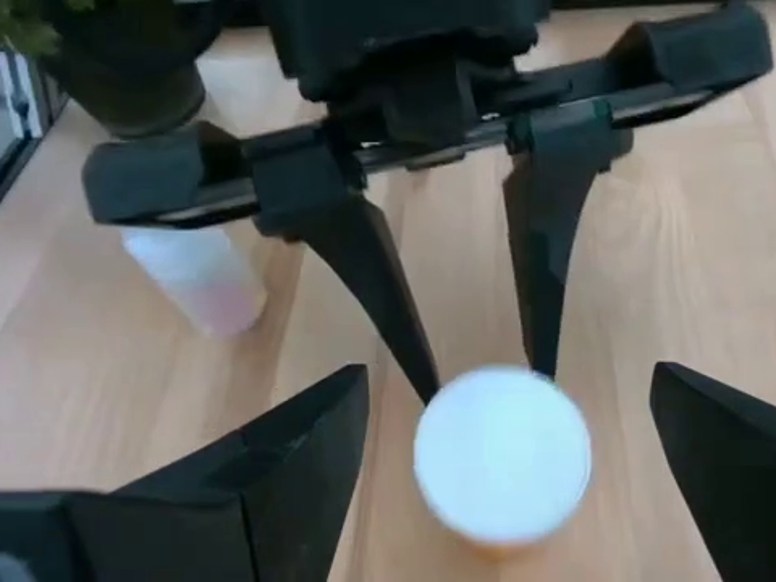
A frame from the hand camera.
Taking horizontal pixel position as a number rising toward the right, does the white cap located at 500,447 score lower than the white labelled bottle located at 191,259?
No

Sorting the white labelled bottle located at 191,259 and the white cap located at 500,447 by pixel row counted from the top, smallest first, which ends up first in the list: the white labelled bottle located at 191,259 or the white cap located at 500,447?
The white labelled bottle

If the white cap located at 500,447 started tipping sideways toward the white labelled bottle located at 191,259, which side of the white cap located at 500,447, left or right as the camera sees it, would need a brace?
Left

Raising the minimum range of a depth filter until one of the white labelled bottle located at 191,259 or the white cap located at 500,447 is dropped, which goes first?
The white cap

